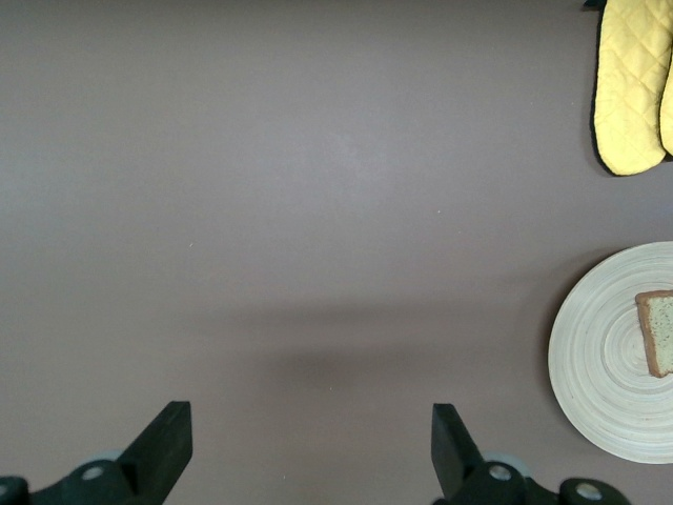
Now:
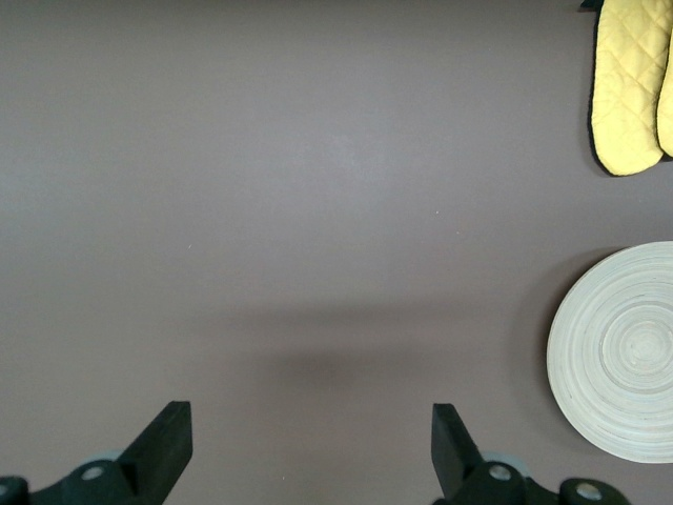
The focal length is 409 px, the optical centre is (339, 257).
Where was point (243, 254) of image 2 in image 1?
[244, 253]
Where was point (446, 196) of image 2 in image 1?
[448, 195]
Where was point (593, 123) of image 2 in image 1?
[596, 123]
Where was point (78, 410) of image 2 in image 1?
[77, 410]
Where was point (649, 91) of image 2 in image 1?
[652, 90]
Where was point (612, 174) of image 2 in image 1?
[615, 173]
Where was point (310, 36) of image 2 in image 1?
[312, 34]
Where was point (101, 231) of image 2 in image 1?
[101, 230]
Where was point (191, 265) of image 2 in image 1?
[192, 264]
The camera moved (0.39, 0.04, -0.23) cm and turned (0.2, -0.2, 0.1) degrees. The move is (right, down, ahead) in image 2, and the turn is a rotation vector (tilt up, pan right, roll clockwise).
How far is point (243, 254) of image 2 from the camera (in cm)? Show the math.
Same point in image 1: (244, 253)
Lens distortion: small
With the camera's turn undone = (244, 253) rotated by (-0.2, 0.2, -0.1) degrees = (246, 255)
Parallax in x = 246 − 243 = 3 px, too small to triangulate
Depth by eye ≈ 56.0 cm
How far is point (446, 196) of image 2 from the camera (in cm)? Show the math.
Same point in image 1: (448, 195)
Lens distortion: small
With the camera's turn undone = (448, 195) rotated by (-0.2, 0.2, -0.1) degrees = (449, 196)
Parallax in x = 449 − 446 = 3 px, too small to triangulate
Depth by eye ≈ 54.9 cm
